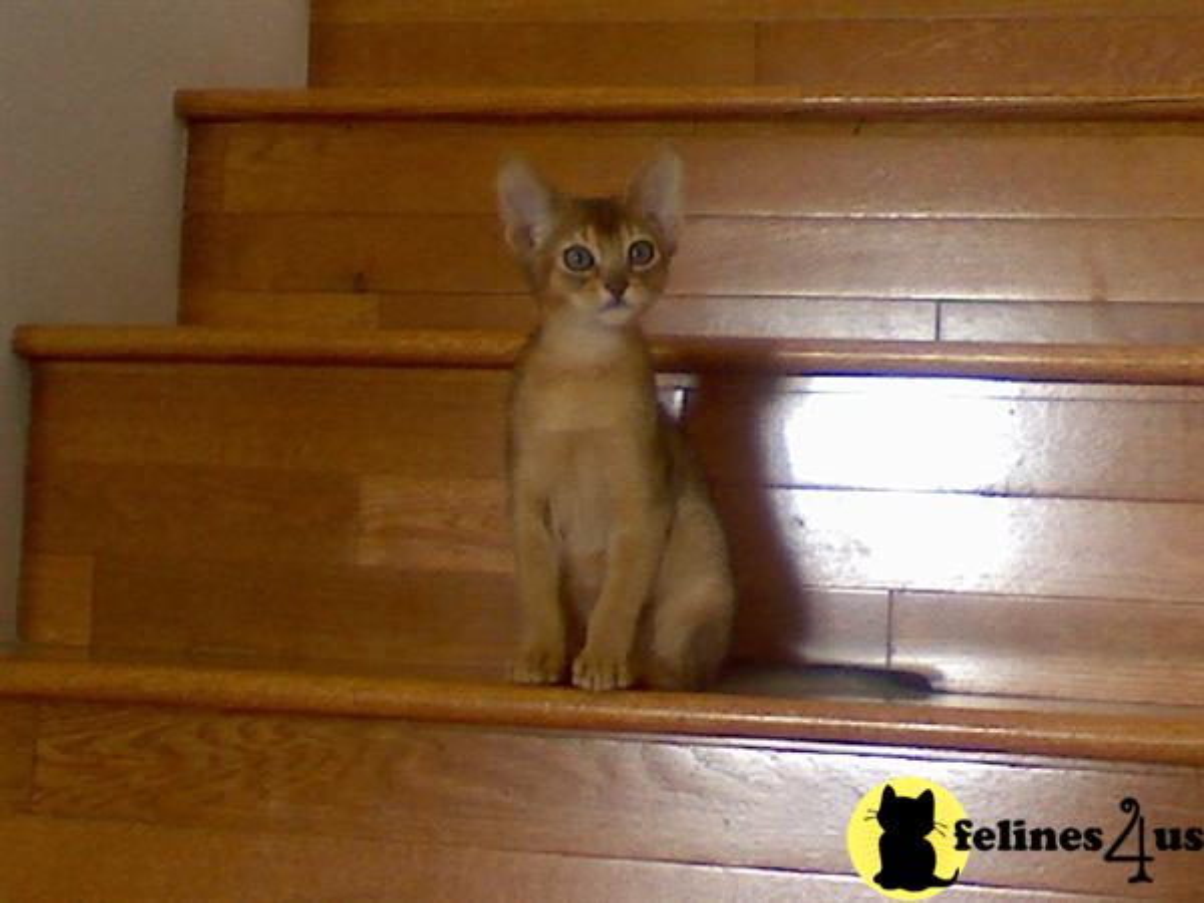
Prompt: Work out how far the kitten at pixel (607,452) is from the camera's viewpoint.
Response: approx. 120.4 cm

